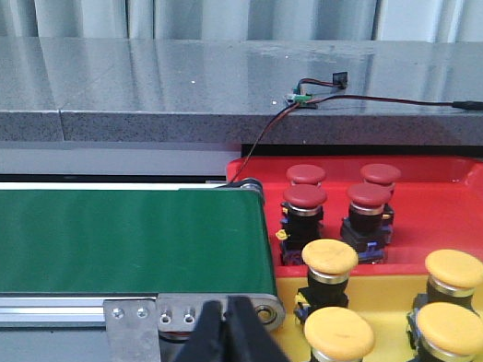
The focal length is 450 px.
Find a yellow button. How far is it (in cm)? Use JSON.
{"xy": [335, 331], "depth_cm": 25.5}
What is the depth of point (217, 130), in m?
0.556
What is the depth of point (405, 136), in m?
0.556
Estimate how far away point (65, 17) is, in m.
1.116
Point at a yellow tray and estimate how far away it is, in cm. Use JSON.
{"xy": [382, 298], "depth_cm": 37.4}
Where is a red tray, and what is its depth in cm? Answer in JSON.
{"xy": [452, 202], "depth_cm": 54.4}
